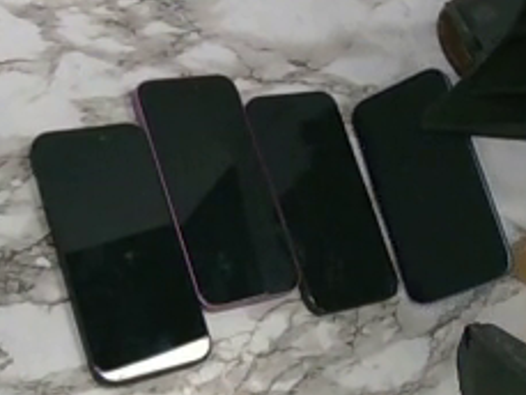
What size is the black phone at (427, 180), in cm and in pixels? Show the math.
Physical size ≈ 15.2 cm
Edge pixels: (396, 86), (465, 290)
Size in the image = √((465 - 396)² + (290 - 86)²) = 215 px
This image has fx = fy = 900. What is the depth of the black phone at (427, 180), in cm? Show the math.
Distance = focal length · physical size / size in the image = 900 · 15.2 / 215 = 63.6 cm
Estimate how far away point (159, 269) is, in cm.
50.4
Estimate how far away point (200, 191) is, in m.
0.535
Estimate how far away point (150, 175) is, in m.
0.523
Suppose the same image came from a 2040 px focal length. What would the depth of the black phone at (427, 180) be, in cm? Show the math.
Distance = focal length · physical size / size in the image = 2040 · 15.2 / 215 = 144.2 cm
